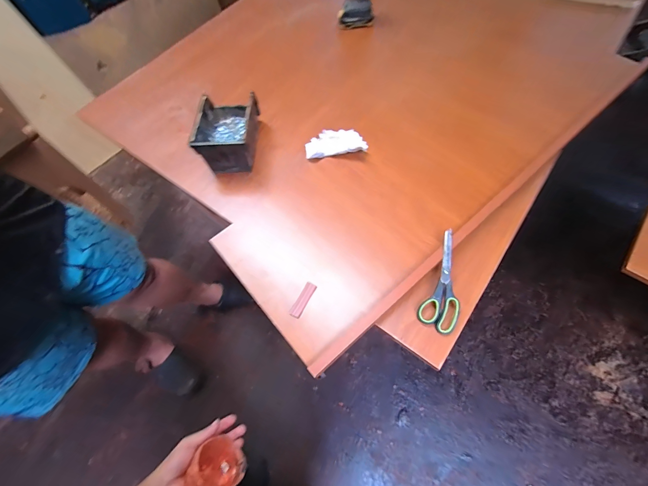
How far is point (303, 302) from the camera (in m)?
0.602
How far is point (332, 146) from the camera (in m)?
0.736
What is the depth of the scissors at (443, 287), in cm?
59.5
